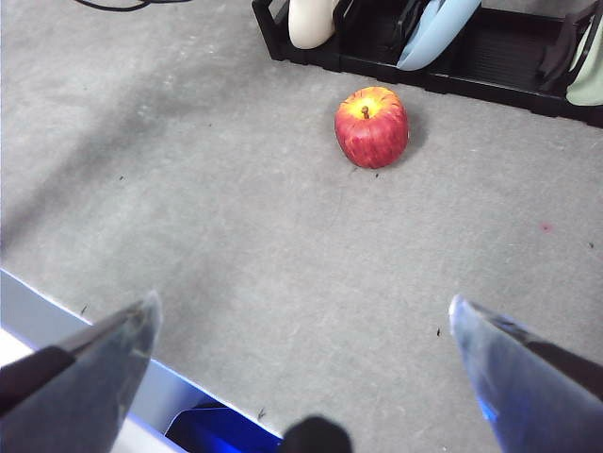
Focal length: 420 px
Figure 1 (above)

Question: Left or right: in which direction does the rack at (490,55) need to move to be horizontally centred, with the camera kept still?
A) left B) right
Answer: A

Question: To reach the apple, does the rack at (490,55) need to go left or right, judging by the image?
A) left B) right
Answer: A

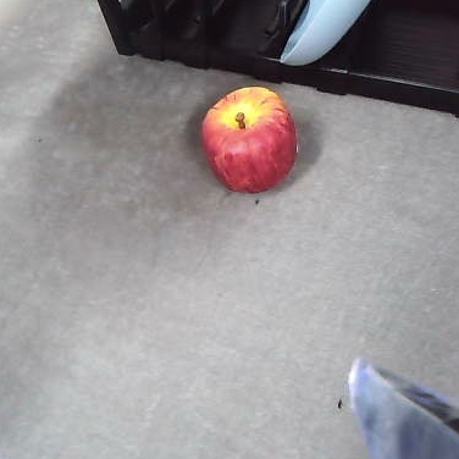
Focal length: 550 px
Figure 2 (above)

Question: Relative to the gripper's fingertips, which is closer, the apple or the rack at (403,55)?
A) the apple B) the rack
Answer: A

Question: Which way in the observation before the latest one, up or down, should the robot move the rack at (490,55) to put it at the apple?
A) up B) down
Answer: B

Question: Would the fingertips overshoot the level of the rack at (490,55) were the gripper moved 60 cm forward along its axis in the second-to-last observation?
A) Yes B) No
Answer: A

